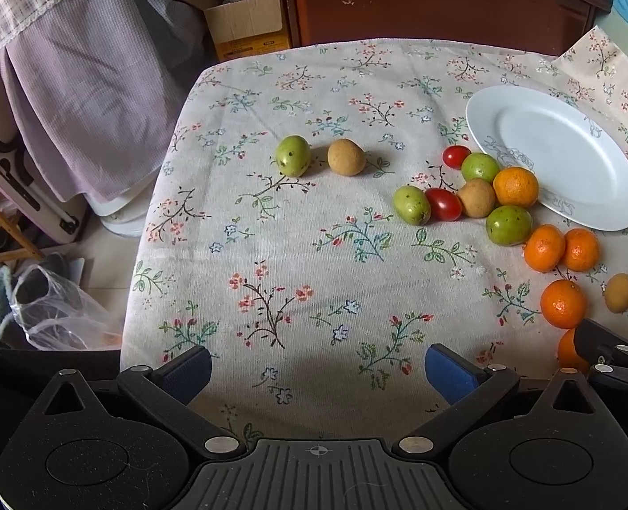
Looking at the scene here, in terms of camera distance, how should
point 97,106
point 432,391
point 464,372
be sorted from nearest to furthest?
point 464,372 < point 432,391 < point 97,106

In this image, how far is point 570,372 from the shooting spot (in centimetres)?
7.9

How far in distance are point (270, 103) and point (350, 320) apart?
0.808 ft

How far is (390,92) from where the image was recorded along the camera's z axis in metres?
0.314

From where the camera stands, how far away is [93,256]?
66.3cm

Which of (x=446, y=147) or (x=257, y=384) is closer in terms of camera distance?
(x=257, y=384)

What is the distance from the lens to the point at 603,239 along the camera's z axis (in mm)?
201

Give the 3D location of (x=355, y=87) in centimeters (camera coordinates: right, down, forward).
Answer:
(4.4, -18.3, 32.7)

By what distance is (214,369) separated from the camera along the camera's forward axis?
181 millimetres

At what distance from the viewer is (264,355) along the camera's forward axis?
0.184 m

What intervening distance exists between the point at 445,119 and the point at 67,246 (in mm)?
876

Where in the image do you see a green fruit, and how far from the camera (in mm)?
(293, 156), 242 mm

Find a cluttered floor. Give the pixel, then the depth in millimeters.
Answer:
(44, 308), 407 millimeters

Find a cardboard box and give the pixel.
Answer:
(244, 24)

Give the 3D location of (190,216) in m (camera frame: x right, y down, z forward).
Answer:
(-0.097, -0.031, 0.245)

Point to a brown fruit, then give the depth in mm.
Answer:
[346,157], 237 mm

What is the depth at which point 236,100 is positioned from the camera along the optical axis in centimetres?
33.1

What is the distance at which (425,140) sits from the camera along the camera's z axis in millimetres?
268

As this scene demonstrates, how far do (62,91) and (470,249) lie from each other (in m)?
0.596

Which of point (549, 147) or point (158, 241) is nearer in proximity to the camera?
point (158, 241)

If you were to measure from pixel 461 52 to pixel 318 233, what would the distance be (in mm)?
351
